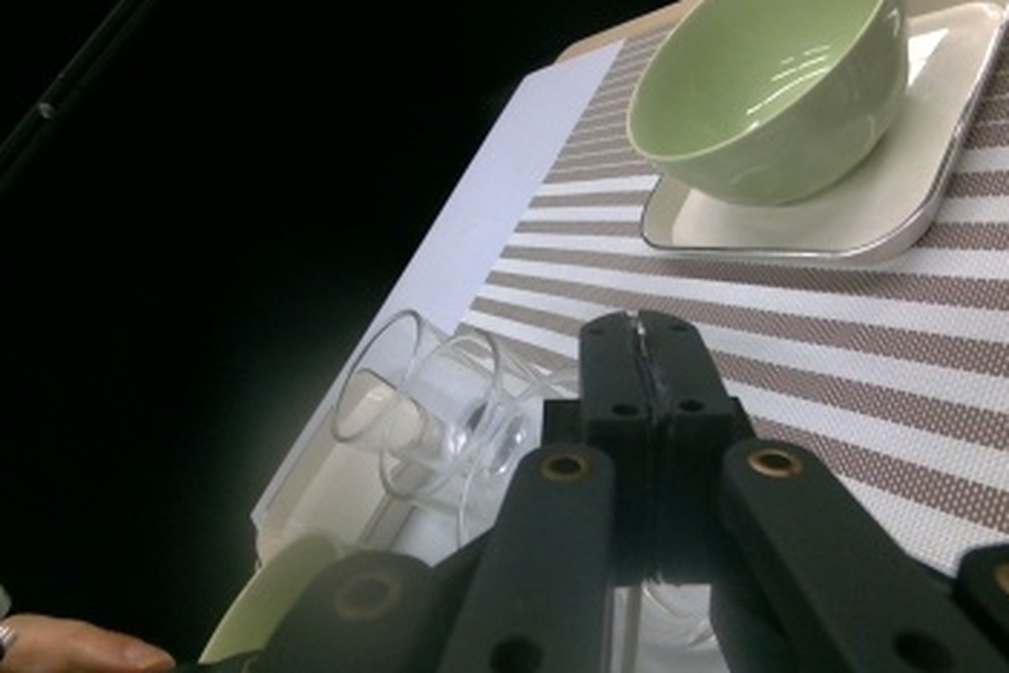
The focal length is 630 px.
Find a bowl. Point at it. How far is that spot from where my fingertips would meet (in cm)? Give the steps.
Where the fingertips would meet: at (628, 361), depth ≈ 11.2 cm
Bowl: at (768, 93), depth ≈ 30.9 cm
Ahead = object depth − fingertip depth = 30.9 − 11.2 = 19.7 cm
Right of the fingertips ≈ 8.6 cm
Down from the fingertips ≈ -12.1 cm
Straight-line distance = √(ahead² + right² + down²) = √(19.7² + 8.6² + (-12.1)²) = 24.7 cm
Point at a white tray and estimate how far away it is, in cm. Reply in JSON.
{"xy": [852, 225], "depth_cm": 25.3}
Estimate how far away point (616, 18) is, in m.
1.657
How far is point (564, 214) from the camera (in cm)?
43.4
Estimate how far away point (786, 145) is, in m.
0.228
